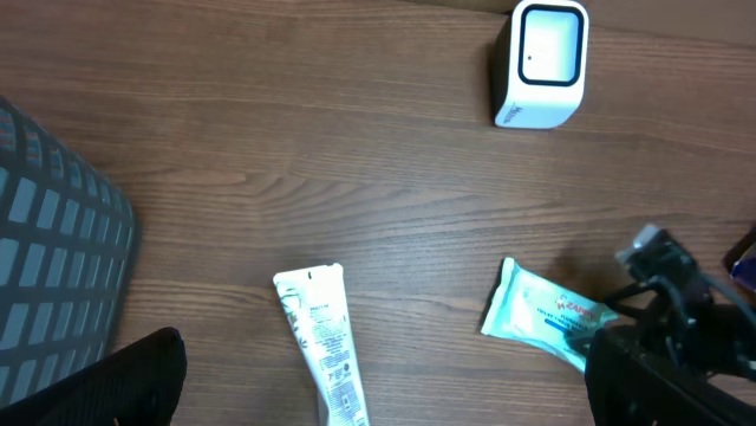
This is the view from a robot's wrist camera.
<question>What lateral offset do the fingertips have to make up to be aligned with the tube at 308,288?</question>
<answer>71 mm left</answer>
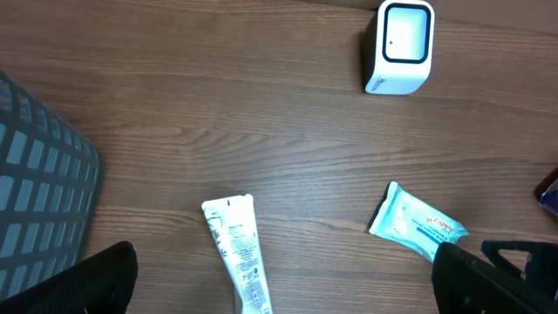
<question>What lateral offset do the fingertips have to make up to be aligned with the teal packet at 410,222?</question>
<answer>188 mm right</answer>
